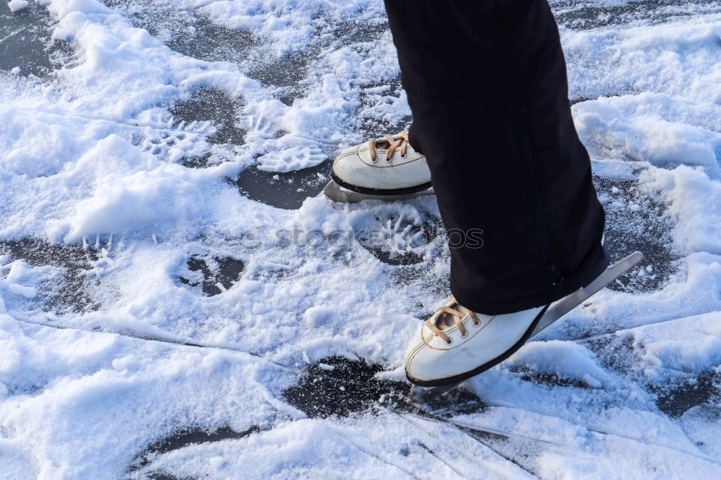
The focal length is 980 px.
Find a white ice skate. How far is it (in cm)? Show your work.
Pixel: (485, 336)
Edges: (407, 372), (641, 258)
Apparent size = sqrt((641 - 407)^2 + (372 - 258)^2) = 260 px
True size ≈ 26.8 cm
Distance from the camera = focal length * true size / apparent size = 980 * 26.8 / 260 = 101.0 cm
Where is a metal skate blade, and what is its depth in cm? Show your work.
Pixel: (549, 316)
Edges: (414, 401), (642, 254)
Apparent size = sqrt((642 - 414)^2 + (401 - 254)^2) = 271 px
True size ≈ 28.8 cm
Distance from the camera = focal length * true size / apparent size = 980 * 28.8 / 271 = 104.1 cm
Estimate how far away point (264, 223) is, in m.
1.214
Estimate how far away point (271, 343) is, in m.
1.076
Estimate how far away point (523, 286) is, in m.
0.962
